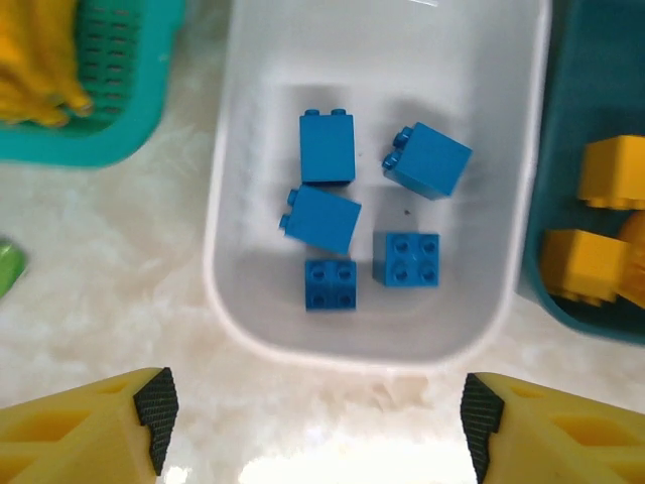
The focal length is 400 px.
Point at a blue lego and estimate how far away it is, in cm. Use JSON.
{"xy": [426, 161], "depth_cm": 23.6}
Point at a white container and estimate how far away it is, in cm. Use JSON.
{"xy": [456, 66], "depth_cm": 26.4}
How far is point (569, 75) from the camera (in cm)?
27.2
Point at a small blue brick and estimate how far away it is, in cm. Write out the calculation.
Location: (406, 256)
Edge pixels: (406, 233), (406, 286)
Size in pixels = 286 - 233 = 53 px
Physical size ≈ 3.1 cm
Distance = focal length · physical size / size in pixels = 400 · 3.1 / 53 = 23.4 cm
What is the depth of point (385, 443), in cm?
27.5
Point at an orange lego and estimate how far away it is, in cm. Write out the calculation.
Location: (612, 182)
Edge pixels: (611, 138), (611, 208)
Size in pixels = 208 - 138 = 70 px
Physical size ≈ 4.4 cm
Distance = focal length · physical size / size in pixels = 400 · 4.4 / 70 = 25.1 cm
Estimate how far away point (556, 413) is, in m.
0.070
